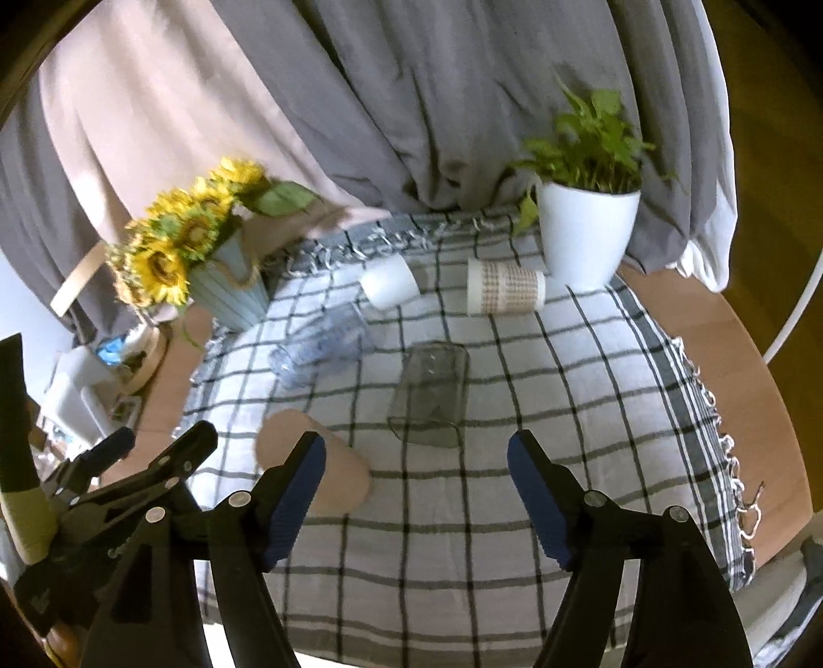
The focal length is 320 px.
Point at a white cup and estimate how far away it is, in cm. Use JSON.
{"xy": [387, 281], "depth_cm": 40.6}
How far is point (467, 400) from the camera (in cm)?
33.2
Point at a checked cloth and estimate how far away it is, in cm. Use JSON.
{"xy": [435, 574], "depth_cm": 22.6}
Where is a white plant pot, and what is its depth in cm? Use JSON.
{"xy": [587, 228], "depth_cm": 31.3}
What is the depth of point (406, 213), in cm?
53.0
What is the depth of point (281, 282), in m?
0.56
